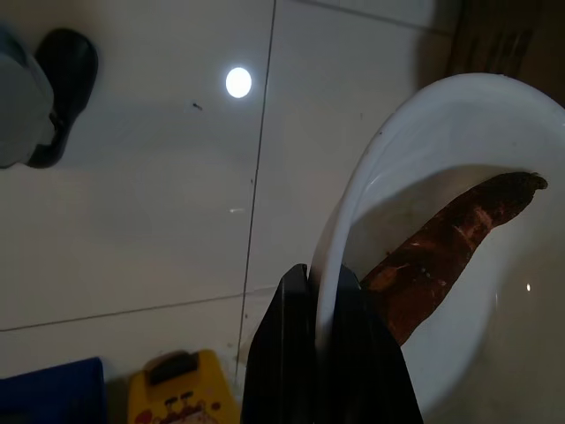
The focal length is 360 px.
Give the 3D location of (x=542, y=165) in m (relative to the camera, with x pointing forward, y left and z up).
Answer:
(0.145, -0.106, 0.017)

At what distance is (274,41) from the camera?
618mm

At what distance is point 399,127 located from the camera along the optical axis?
9.7 centimetres

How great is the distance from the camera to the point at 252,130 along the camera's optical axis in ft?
2.17

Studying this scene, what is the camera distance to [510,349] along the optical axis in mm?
159

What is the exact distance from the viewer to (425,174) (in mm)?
135

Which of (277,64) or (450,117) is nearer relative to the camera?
(450,117)

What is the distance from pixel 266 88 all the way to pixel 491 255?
55.0cm

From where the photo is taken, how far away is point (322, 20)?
0.63 m

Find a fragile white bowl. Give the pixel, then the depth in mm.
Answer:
[496, 291], 166 mm

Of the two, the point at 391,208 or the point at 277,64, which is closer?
the point at 391,208

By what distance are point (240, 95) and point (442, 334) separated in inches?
21.93

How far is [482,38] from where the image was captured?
63.6 cm

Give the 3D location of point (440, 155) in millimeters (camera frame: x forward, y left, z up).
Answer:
(133, -58, 19)

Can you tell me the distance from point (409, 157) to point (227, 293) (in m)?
0.70

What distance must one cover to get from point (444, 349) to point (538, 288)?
0.171 feet

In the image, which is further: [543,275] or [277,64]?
[277,64]

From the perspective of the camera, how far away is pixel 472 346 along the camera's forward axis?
160 mm
